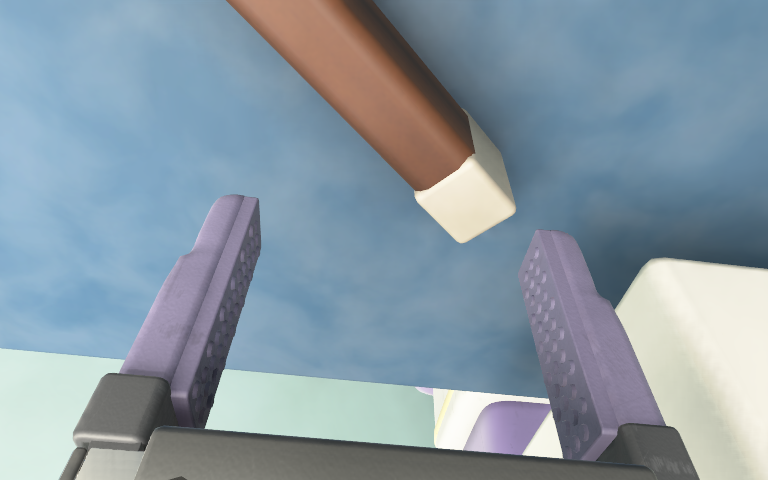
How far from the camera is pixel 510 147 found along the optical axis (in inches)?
8.27

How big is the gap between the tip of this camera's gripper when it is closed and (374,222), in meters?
0.108

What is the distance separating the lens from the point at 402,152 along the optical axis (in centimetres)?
16.6

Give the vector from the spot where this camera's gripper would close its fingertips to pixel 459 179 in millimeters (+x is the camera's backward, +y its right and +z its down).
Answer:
(-41, 23, -20)

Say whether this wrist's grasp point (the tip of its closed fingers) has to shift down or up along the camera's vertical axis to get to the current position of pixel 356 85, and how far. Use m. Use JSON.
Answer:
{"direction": "up", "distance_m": 0.046}

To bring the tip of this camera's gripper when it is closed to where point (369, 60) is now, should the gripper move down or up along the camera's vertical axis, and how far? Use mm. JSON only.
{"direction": "up", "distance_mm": 52}

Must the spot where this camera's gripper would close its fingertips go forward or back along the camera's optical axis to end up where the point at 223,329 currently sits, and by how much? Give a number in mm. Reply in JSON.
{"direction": "back", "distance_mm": 31}

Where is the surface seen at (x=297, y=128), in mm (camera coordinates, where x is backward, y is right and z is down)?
(-207, -36, -46)

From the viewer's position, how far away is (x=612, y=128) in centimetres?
20.3

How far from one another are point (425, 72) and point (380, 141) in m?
0.032

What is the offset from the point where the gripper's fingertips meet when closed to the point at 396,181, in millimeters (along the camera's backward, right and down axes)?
(-92, 3, -25)

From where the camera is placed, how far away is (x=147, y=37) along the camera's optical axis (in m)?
0.184

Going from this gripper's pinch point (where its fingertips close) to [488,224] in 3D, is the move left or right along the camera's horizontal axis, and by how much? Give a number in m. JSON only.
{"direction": "right", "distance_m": 0.035}

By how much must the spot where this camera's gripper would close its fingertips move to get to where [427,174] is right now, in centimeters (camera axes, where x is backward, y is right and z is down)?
(-4.1, 1.2, -2.2)

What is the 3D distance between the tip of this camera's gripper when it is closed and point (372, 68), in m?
0.053

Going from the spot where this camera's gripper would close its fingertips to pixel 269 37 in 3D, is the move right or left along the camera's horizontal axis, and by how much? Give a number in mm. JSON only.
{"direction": "left", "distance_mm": 36}

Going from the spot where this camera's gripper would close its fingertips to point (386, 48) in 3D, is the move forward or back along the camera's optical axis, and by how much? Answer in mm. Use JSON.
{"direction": "forward", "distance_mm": 20}

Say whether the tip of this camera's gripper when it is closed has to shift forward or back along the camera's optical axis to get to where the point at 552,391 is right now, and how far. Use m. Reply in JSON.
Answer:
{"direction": "back", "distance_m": 0.025}

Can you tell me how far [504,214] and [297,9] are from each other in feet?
0.314
